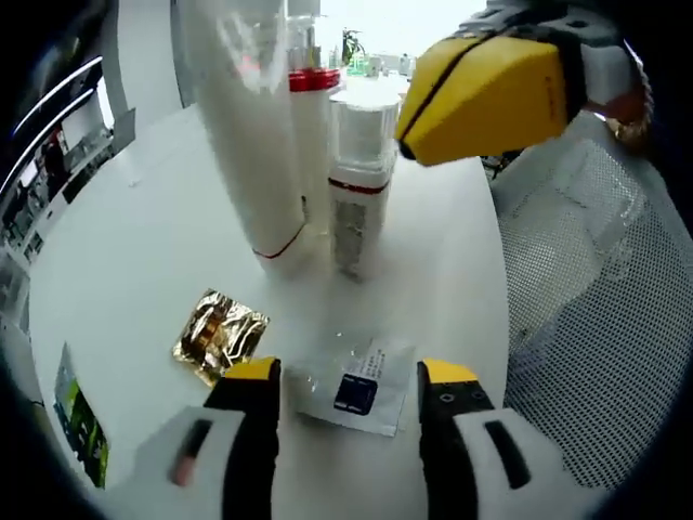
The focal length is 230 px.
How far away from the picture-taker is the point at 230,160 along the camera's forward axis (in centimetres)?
8.2

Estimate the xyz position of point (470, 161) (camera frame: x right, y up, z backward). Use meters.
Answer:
(0.192, 0.157, -0.304)

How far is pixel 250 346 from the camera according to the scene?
5.29 inches

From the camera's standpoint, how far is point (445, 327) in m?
0.15

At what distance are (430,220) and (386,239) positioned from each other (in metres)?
0.06

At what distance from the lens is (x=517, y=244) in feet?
0.65

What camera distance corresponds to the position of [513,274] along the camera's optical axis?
0.599 feet

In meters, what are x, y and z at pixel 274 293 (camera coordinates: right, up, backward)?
(-0.056, -0.024, -0.160)

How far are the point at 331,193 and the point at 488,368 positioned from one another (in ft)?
0.51

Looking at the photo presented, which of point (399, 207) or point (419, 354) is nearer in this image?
point (419, 354)

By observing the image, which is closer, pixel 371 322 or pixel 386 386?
pixel 386 386

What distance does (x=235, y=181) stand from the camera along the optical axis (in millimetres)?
92

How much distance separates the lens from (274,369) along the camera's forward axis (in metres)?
0.10

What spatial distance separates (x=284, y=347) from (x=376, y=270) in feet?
0.29

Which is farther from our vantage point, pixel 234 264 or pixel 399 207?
pixel 399 207

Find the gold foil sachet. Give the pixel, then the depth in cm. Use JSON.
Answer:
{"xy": [219, 334], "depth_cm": 13.6}

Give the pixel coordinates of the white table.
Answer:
(141, 228)

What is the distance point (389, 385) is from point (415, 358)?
0.03 metres

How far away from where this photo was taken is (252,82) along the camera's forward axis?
0.210 feet
